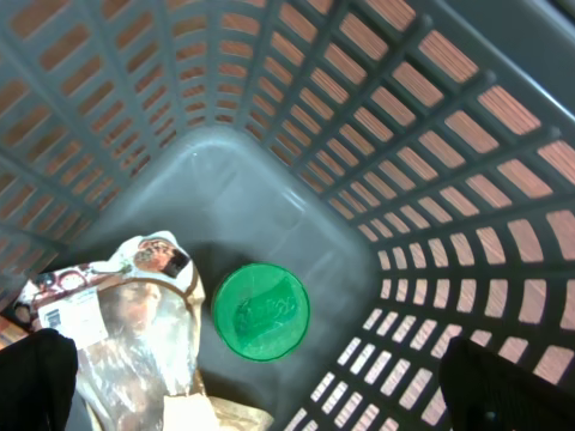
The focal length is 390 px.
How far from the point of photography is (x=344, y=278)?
0.364m

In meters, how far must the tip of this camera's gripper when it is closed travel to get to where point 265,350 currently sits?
0.170

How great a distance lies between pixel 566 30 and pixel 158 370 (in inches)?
11.19

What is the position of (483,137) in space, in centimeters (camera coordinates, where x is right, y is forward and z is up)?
(9.4, 19.5, 3.8)

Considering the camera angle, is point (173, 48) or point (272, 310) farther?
point (272, 310)

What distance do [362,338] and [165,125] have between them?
236mm

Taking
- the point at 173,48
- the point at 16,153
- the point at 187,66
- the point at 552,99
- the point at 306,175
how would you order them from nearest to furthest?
1. the point at 552,99
2. the point at 16,153
3. the point at 173,48
4. the point at 187,66
5. the point at 306,175

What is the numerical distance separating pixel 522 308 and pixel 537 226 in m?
0.045

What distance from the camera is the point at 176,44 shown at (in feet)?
0.750

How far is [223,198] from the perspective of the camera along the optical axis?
0.352 meters

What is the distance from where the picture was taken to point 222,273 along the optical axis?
340 mm

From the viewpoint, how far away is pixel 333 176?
31.4 centimetres

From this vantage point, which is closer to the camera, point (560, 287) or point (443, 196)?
point (560, 287)

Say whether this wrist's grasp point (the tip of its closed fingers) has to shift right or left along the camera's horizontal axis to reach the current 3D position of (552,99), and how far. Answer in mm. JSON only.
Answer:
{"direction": "right", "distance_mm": 113}

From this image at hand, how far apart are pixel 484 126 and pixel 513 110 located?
0.054 feet

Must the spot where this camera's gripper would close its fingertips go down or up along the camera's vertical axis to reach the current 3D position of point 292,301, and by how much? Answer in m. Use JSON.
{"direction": "down", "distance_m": 0.024}

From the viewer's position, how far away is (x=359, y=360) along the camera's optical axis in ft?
1.008

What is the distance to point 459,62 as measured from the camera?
173 millimetres

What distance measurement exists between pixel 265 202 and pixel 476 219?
0.585 feet

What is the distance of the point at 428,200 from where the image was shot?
26.1 cm

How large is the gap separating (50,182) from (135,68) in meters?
0.086

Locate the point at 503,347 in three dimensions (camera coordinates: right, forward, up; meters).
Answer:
(0.114, 0.216, -0.071)

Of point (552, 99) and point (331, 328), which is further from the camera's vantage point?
point (331, 328)

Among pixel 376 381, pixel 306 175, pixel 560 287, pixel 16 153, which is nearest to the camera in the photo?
pixel 16 153

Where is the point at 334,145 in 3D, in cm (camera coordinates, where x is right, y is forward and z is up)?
(3.3, 27.9, 5.0)

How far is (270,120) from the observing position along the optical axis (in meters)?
0.308

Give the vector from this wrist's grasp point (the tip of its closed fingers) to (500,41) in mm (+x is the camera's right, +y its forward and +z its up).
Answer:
(91, 62, 101)
